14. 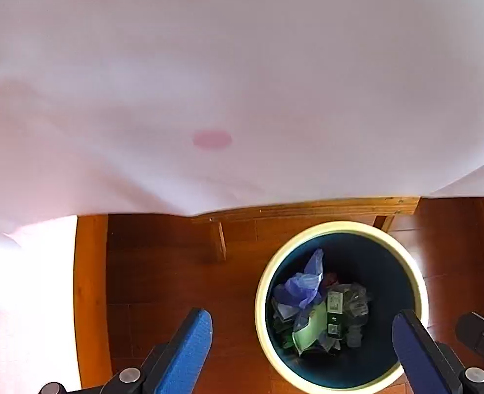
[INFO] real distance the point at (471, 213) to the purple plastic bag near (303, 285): 57 centimeters.
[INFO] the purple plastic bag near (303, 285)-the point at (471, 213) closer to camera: The purple plastic bag near (303, 285).
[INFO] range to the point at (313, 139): 10 centimeters.
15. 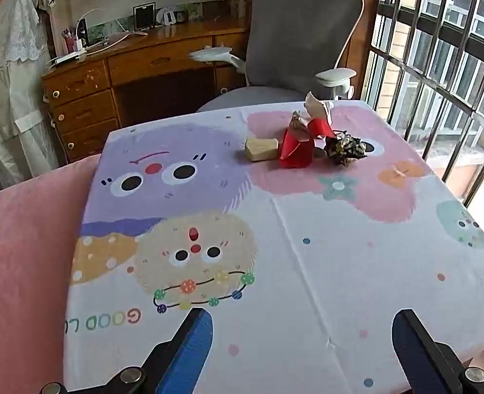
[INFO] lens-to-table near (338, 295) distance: 35 centimeters.
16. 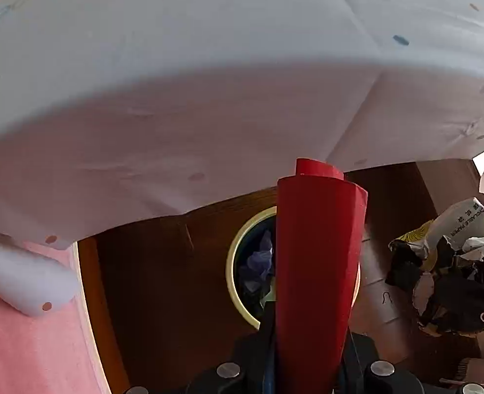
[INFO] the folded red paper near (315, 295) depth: 8 centimeters.
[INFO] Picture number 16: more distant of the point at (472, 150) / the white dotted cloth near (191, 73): The point at (472, 150).
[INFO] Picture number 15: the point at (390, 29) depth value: 90 centimeters.
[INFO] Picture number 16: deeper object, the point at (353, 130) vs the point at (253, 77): The point at (353, 130).
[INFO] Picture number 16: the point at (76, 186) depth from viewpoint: 20 centimeters.
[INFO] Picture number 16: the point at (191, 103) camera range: 16 centimeters.
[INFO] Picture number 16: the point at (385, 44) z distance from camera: 15 centimeters.
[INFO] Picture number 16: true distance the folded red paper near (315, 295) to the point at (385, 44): 15 centimeters.
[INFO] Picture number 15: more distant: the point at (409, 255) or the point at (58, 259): The point at (58, 259).
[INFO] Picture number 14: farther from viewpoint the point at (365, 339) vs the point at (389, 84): The point at (365, 339).
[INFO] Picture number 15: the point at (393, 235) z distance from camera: 41 centimeters.
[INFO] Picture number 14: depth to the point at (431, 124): 9 centimeters.
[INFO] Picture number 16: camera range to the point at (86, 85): 13 centimeters.
